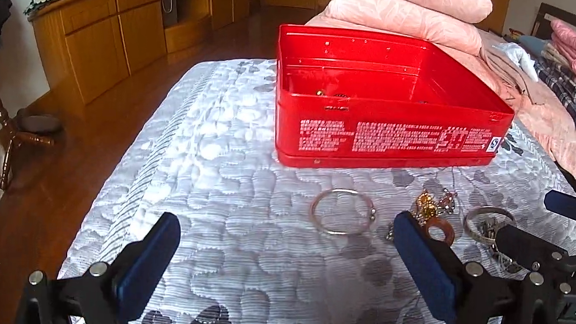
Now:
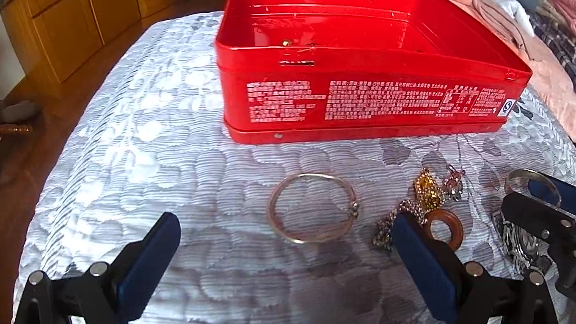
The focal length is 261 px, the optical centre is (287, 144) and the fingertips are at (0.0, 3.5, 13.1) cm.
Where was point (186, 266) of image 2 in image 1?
[247, 248]
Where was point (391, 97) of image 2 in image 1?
[400, 135]
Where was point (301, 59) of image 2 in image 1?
[340, 105]
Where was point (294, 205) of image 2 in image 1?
[328, 210]
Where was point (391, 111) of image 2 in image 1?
[400, 146]
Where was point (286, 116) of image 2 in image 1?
[325, 146]
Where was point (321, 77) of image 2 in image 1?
[352, 119]
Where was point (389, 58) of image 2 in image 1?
[403, 108]
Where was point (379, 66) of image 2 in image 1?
[395, 114]
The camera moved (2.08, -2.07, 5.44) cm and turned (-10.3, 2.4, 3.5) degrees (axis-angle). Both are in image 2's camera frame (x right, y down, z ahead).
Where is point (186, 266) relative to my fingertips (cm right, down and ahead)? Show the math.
In image 1: (247, 248)
Lens distortion: too large to triangulate
Depth by eye ~ 11.4 cm
Right of the camera ~ -5.1 cm
Down from the camera ~ 6.1 cm
From the fingertips = (right, down, depth) - fingertips = (-5.1, 6.1, 11.4) - (0.0, 3.5, 13.1) = (-5.1, 2.6, -1.7) cm
Between the fingers? no
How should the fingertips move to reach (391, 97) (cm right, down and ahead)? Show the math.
In image 1: (400, 135)
Lens distortion: too large to triangulate
Depth by eye ~ 14.6 cm
Right of the camera ~ 6.3 cm
Down from the camera ~ -2.8 cm
From the fingertips = (right, down, depth) - fingertips = (6.3, -2.8, 14.6) - (0.0, 3.5, 13.1) = (6.3, -6.3, 1.5) cm
Between the fingers? no
